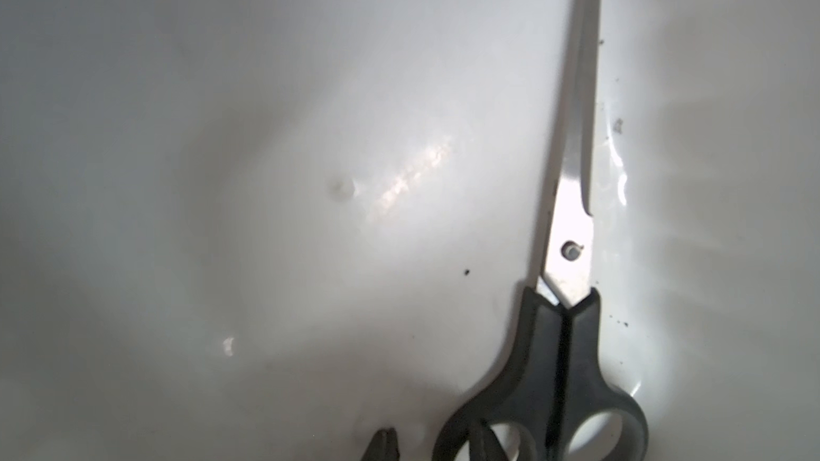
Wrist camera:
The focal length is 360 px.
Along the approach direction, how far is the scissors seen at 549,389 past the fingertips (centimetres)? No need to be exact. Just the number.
1
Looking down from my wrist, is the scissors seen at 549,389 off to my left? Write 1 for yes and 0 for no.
0
